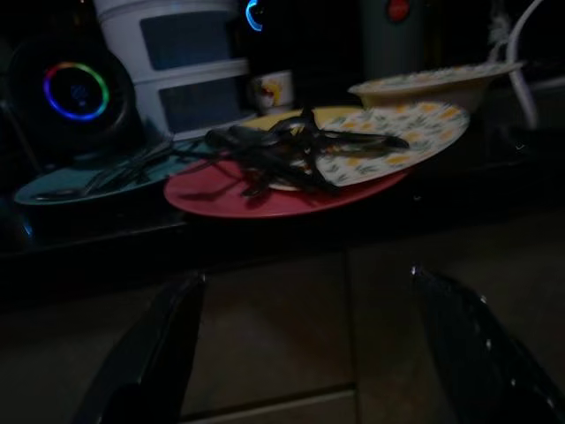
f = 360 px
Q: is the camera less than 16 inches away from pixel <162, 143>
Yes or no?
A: no
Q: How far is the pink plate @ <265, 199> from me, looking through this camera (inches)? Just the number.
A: 11.6
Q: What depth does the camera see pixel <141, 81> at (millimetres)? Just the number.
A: 582
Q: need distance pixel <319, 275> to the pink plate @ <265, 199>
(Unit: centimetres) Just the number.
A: 10.8
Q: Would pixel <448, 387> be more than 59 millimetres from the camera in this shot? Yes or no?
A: yes
